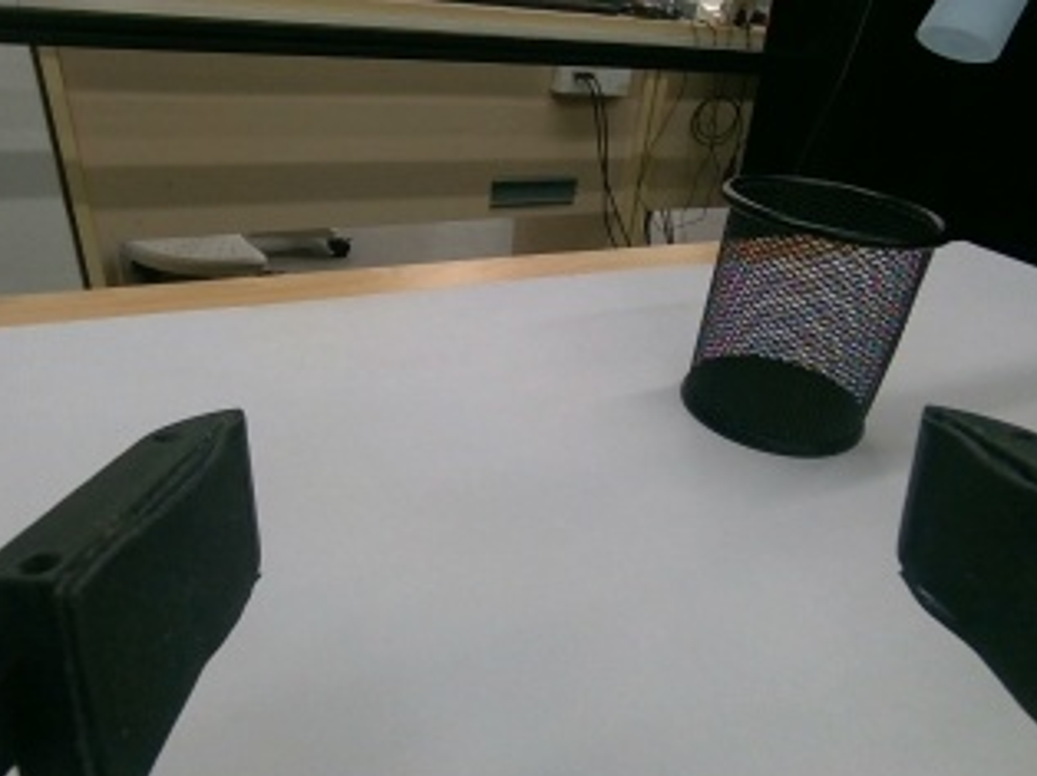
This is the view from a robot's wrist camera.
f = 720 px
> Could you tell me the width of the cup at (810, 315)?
0.08 m
